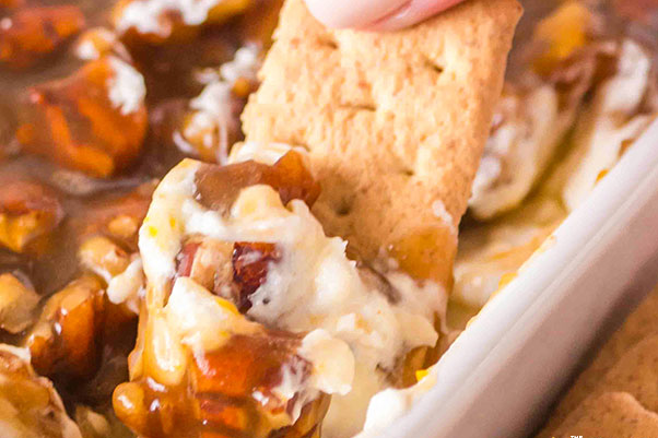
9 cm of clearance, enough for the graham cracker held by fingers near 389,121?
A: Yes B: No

A

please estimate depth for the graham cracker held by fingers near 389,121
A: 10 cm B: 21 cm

B

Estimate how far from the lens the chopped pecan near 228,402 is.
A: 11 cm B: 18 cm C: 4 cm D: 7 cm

B

